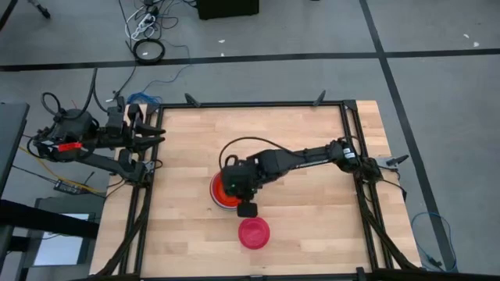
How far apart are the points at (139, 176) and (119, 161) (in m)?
0.353
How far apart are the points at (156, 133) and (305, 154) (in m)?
0.404
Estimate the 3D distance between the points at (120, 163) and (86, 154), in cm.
37.0
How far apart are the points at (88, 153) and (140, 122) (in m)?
0.349
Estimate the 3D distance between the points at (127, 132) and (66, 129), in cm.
14.1
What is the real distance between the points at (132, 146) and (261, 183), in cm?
33.6
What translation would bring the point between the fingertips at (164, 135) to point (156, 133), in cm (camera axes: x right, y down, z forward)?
-2.6, -0.5, 1.2
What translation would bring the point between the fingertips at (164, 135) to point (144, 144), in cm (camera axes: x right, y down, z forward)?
-4.5, 2.3, -1.8
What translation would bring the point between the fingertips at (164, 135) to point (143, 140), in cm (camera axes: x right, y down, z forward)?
-4.4, 1.5, -3.0
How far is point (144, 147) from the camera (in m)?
0.657
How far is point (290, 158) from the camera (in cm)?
64.1
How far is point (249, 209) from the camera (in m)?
0.731
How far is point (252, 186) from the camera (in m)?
0.710
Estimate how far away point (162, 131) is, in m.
0.670
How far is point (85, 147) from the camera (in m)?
0.633
